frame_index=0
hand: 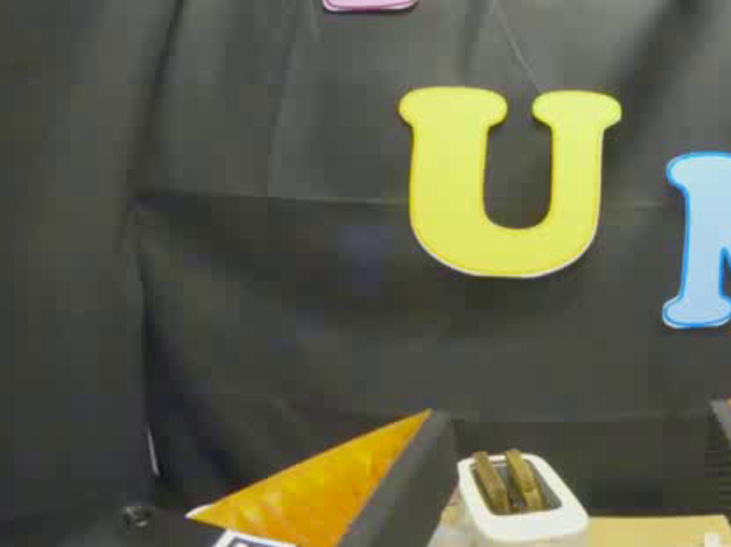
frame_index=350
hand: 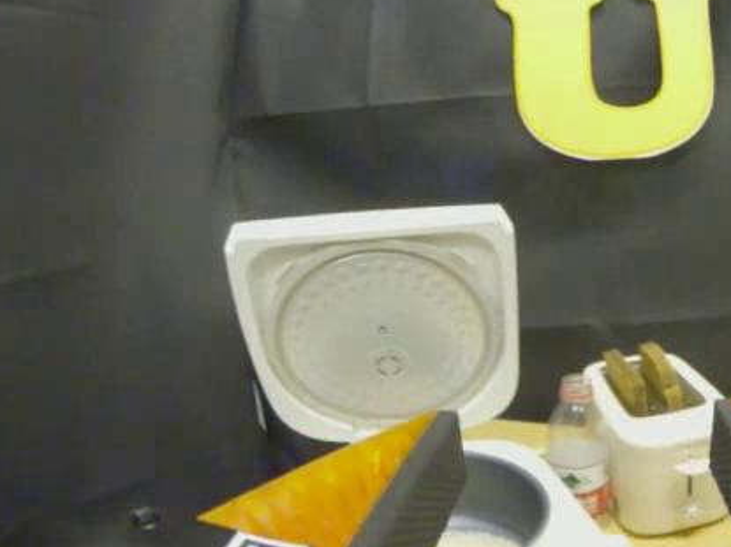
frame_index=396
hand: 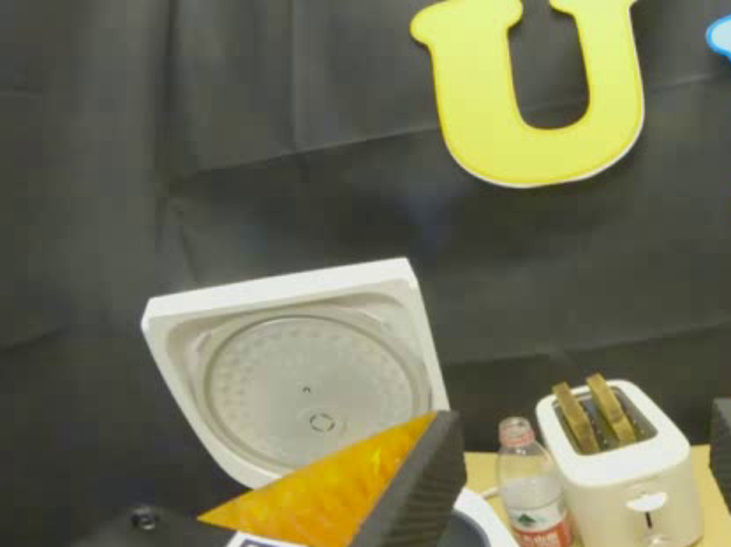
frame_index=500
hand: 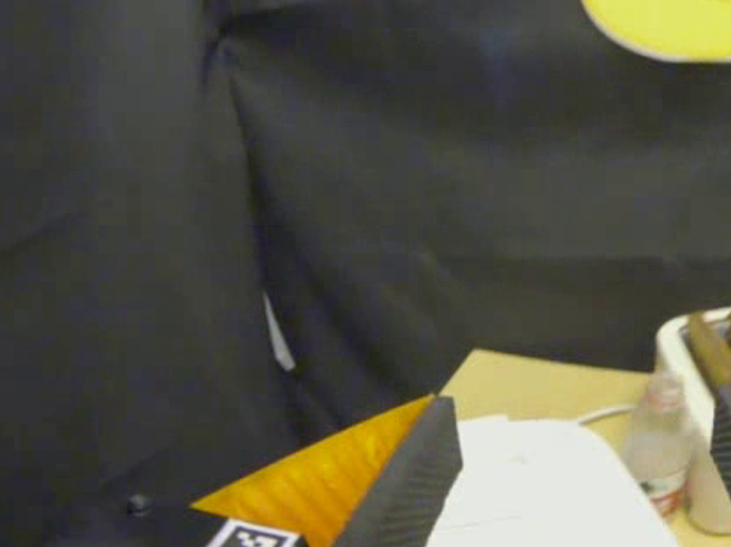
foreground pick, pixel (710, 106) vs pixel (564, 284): pixel (710, 106)
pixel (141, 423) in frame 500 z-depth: 799 millimetres
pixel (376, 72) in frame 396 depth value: 858 millimetres
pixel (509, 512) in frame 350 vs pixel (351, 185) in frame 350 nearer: pixel (509, 512) in frame 350
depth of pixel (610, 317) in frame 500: 749 millimetres
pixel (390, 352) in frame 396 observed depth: 520 millimetres
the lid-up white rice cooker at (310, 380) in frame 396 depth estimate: 527 millimetres
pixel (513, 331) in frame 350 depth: 528 millimetres
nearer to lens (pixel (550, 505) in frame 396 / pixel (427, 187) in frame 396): pixel (550, 505) in frame 396
